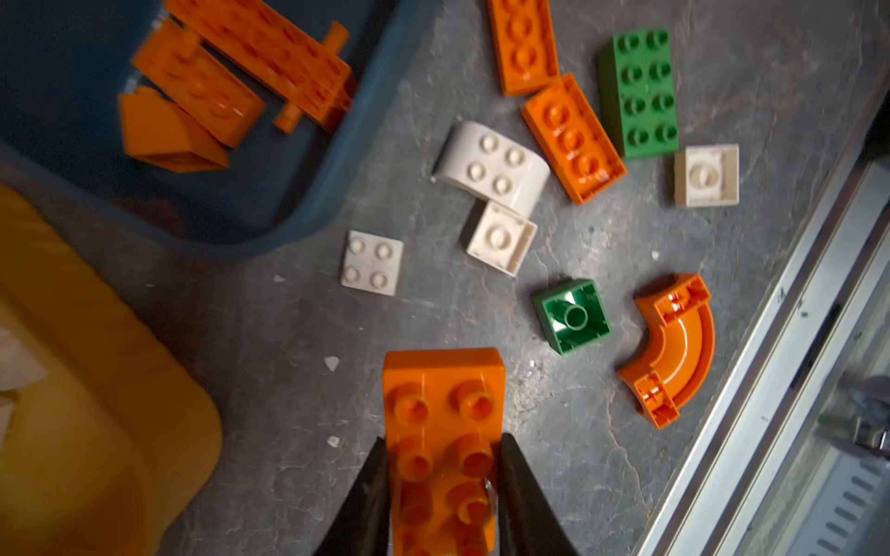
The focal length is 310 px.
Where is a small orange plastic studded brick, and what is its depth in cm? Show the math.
Location: (443, 388)
Endpoints: (389, 452), (498, 452)
Size in pixels = 498 - 389 = 109 px
True size ≈ 2.8 cm
Depth = focal length * true size / size in pixels = 310 * 2.8 / 109 = 8.0 cm
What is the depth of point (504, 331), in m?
0.200
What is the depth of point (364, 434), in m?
0.202
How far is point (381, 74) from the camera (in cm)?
12.8
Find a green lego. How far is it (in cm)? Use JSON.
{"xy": [635, 70], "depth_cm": 17.2}
